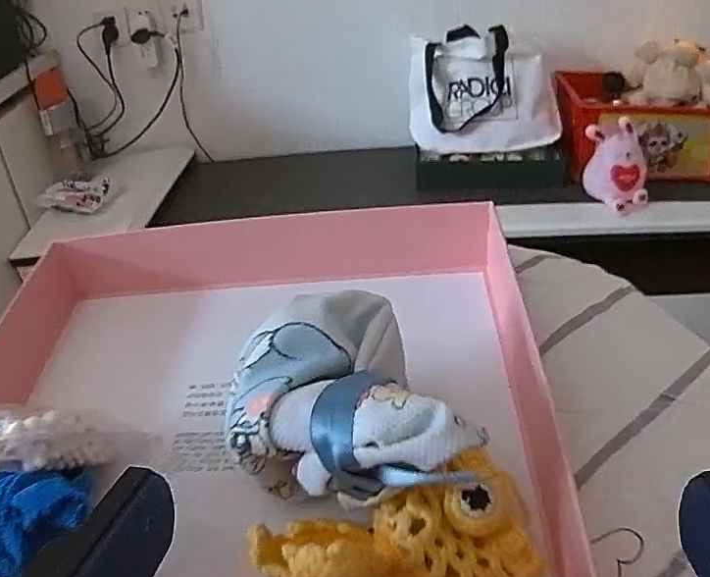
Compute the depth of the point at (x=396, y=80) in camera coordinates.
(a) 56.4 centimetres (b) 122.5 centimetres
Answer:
b
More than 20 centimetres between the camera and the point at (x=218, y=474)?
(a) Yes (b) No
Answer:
a
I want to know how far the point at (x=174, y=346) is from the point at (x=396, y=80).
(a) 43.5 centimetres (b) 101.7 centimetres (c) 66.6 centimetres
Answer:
b
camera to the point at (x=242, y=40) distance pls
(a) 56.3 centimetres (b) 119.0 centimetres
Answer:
b
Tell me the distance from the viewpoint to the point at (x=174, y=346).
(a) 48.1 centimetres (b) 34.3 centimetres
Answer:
b
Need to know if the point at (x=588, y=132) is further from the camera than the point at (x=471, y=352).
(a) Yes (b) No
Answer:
a
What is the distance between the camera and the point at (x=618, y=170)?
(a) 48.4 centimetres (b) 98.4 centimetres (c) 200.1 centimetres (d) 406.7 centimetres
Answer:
b
